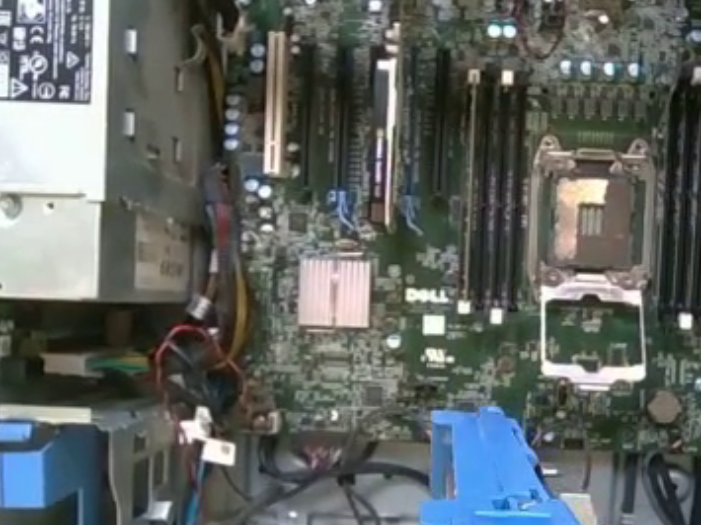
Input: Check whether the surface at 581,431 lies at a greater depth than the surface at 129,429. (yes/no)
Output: yes
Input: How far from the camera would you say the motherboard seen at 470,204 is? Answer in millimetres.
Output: 492 mm
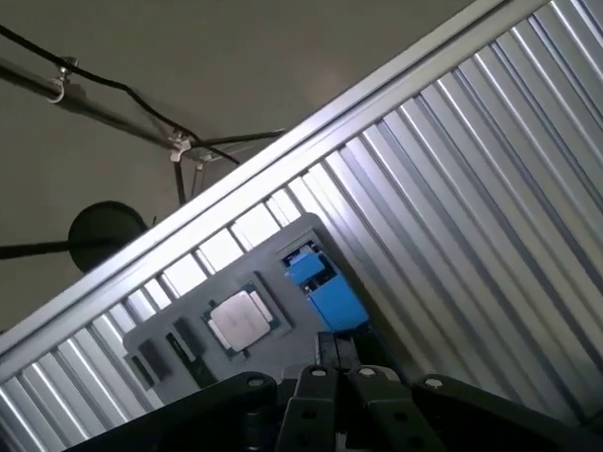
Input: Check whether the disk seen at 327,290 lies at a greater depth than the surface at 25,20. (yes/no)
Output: no
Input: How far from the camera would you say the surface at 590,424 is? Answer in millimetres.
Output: 344 mm
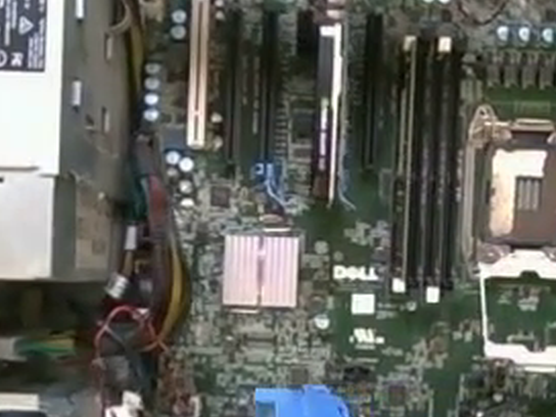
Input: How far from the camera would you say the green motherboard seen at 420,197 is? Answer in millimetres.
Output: 491 mm
